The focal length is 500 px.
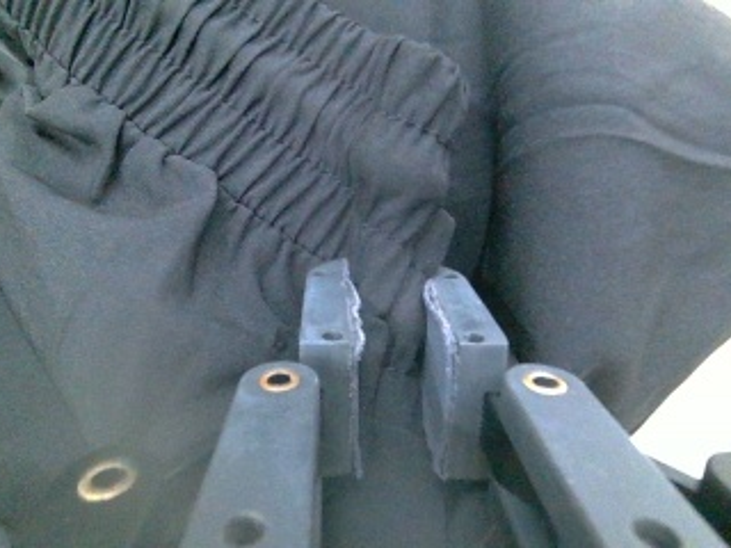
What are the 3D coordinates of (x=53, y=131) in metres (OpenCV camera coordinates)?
(-0.090, -0.041, 0.137)

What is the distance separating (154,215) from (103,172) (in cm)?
2.0

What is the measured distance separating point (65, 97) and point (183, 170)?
0.130 feet

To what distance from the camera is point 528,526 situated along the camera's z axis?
6.4 cm

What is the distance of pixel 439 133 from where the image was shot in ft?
0.37

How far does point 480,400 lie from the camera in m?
0.08

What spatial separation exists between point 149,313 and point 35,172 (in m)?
0.07

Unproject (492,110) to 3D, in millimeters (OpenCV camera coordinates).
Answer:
(34, -44, 135)

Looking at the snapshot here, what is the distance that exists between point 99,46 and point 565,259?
130 mm

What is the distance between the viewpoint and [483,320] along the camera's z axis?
86mm

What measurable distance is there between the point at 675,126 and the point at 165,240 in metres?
0.11

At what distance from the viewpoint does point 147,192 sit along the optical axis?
0.13m

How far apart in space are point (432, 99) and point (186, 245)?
2.68 inches

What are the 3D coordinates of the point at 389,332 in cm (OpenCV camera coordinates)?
(0.5, 1.2, 10.1)

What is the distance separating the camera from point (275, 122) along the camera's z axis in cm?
12.7

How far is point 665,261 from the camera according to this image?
0.10 m

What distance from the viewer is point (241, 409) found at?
6.4 cm

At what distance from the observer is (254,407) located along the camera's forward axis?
0.07m
